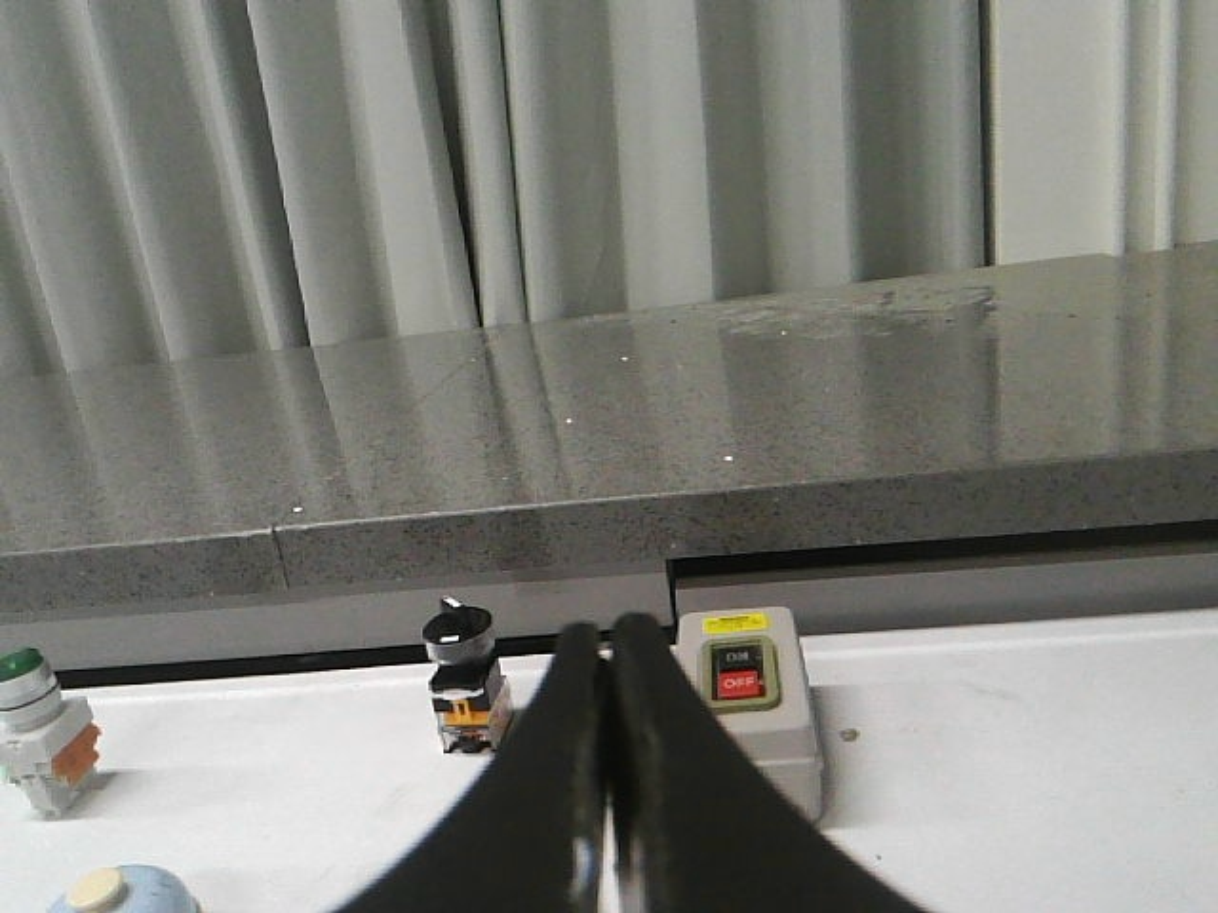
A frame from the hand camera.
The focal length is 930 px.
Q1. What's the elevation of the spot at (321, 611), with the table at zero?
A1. 3.6 cm

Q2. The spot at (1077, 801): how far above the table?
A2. 0.0 cm

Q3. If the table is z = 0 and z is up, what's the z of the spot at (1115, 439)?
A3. 9.3 cm

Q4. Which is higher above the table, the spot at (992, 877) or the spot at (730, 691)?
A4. The spot at (730, 691)

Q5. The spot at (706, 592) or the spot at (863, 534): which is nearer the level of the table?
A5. The spot at (706, 592)

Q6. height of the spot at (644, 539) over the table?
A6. 6.8 cm

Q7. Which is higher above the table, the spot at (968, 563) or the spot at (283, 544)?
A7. The spot at (283, 544)

